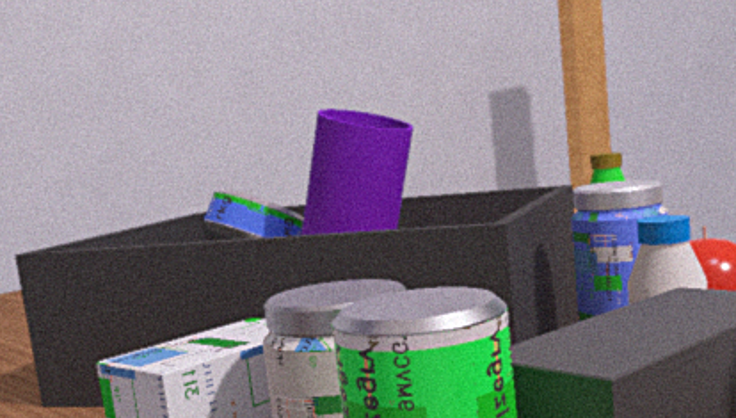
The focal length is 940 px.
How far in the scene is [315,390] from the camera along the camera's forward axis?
44.3 centimetres

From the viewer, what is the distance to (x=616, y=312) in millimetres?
442

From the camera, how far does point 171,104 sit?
2598mm

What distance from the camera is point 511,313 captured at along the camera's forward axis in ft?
1.95

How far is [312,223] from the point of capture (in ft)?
2.46

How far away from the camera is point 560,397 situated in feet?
1.16

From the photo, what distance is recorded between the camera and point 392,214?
2.461 ft
